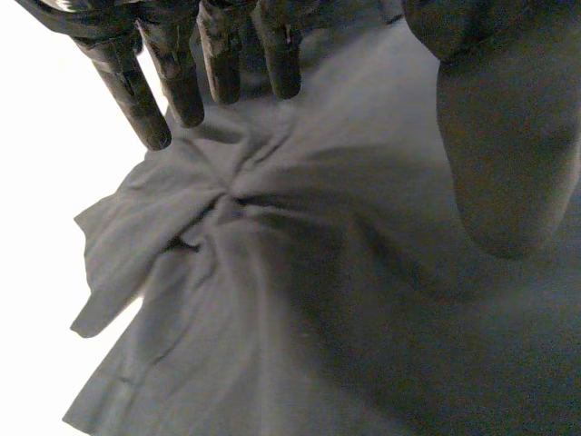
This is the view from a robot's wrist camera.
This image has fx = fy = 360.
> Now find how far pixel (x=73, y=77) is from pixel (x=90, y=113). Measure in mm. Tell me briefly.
It comes to 67 mm.
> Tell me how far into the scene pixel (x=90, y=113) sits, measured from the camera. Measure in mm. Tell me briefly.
689 mm from the camera.
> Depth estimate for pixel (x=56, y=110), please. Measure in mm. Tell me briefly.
Its depth is about 653 mm.
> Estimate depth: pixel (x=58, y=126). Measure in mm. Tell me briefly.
657 mm or so.
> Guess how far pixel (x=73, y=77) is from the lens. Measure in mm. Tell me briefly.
Somewhere near 665 mm.
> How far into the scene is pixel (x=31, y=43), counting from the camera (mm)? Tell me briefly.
Approximately 618 mm.
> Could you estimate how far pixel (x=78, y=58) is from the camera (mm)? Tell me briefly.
669 mm or so.
